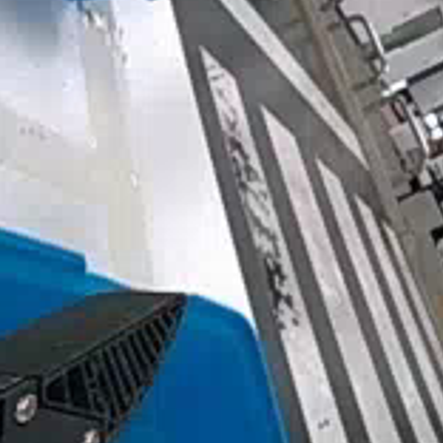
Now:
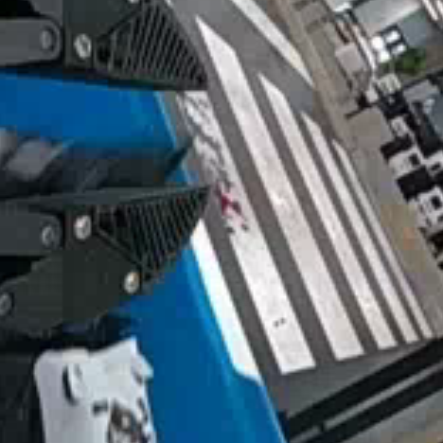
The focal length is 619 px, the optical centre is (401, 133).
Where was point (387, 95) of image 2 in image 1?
[440, 178]
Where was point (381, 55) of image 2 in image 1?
[434, 132]
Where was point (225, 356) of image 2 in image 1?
out of view
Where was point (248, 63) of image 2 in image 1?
[306, 148]
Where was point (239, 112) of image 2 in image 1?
[296, 200]
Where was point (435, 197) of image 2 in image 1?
out of view
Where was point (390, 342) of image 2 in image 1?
out of view
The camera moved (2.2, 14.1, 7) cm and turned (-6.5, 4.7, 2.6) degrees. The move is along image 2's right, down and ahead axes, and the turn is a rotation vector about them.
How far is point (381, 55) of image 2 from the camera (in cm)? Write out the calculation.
Match in image 1: (434, 132)
Lens distortion: small
Corrected for the turn = (434, 132) rotated by (6.5, -4.7, -2.6) degrees = (382, 61)
Shift in y = 61 - 55 = 6 px, too small to triangulate
Depth by eye ≈ 805.9 cm
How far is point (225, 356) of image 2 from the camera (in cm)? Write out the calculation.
Match in image 1: out of view, so can't triangulate
Depth by eye ≈ 28.0 cm
